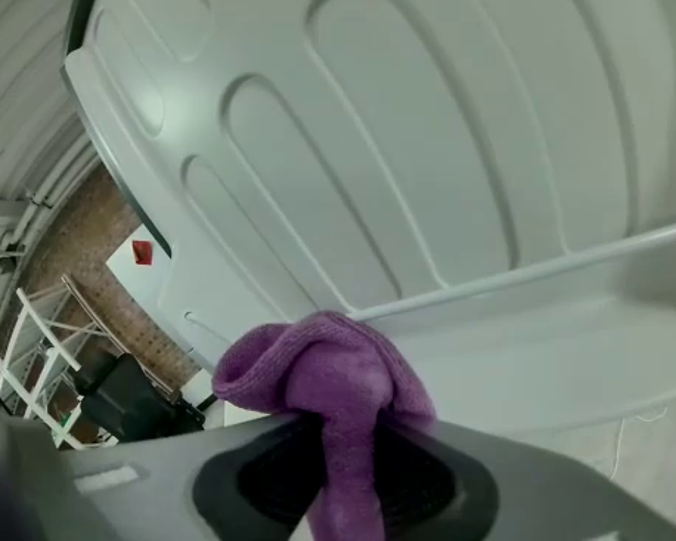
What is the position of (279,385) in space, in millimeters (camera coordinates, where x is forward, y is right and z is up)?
(91, -27, -52)

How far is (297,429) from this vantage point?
7.4 centimetres

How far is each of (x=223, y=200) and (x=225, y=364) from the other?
96 mm

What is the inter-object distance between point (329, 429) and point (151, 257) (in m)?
1.50

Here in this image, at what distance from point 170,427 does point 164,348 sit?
0.91m

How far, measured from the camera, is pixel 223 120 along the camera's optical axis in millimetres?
96

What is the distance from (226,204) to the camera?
0.427 feet

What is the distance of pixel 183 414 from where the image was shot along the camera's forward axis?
3.319ft

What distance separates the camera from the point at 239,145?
0.10 metres

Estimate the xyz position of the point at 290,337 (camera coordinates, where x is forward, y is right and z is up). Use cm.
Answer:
(9.4, -2.2, -2.9)

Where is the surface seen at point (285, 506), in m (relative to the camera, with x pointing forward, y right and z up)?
(0.057, -0.022, -0.089)

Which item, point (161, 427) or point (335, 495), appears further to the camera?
point (161, 427)

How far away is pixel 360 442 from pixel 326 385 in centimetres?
3.1

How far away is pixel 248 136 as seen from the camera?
9.8 centimetres

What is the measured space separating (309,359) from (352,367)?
0.02 m

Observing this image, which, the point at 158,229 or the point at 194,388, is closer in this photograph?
the point at 158,229

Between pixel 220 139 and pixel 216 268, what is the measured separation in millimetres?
88

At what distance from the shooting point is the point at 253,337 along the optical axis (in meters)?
0.11

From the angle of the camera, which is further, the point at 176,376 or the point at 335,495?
the point at 176,376

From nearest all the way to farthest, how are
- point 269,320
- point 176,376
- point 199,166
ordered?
point 199,166
point 269,320
point 176,376

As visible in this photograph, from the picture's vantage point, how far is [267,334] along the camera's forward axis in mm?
107

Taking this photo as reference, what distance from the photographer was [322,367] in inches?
3.52

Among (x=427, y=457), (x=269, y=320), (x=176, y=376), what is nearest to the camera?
(x=427, y=457)
